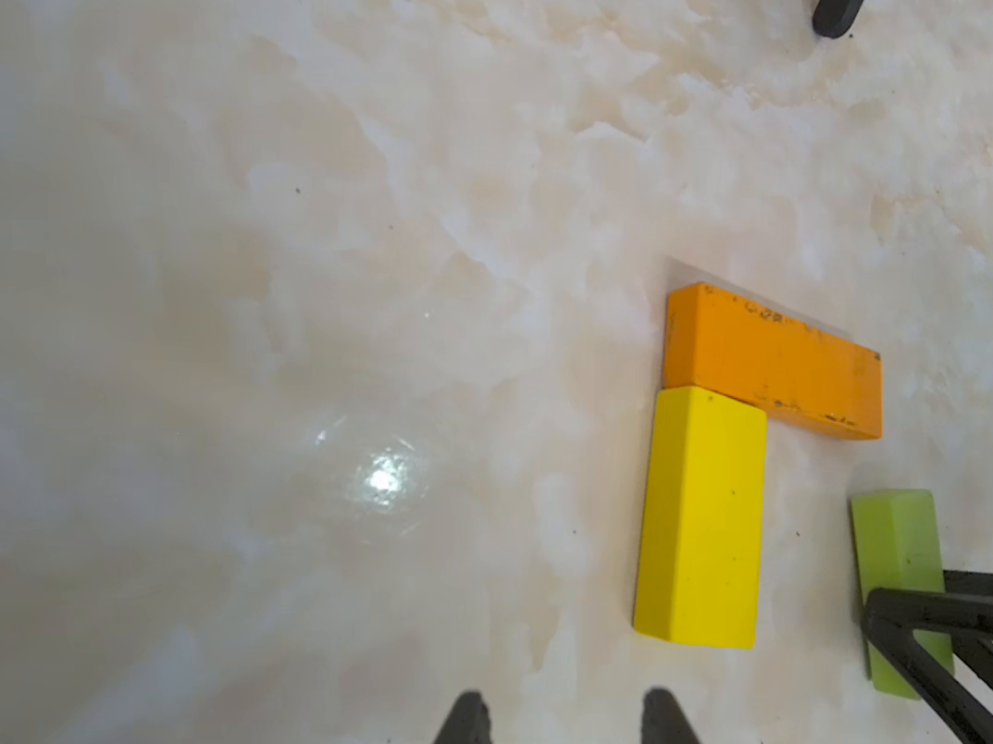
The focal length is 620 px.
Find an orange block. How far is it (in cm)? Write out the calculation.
Pixel: (740, 350)
Endpoints: (762, 409), (788, 317)
Size in the image = √((788 - 762)² + (409 - 317)²) = 96 px
True size ≈ 2.9 cm
Depth = focal length × true size / size in the image = 620 × 2.9 / 96 = 18.7 cm
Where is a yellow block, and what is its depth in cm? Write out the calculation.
Pixel: (710, 434)
Endpoints: (644, 512), (760, 520)
Size in the image = √((760 - 644)² + (520 - 512)²) = 116 px
True size ≈ 3.2 cm
Depth = focal length × true size / size in the image = 620 × 3.2 / 116 = 17.1 cm
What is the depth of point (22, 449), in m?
0.100
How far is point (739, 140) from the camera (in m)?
0.209
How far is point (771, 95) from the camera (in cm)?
22.2
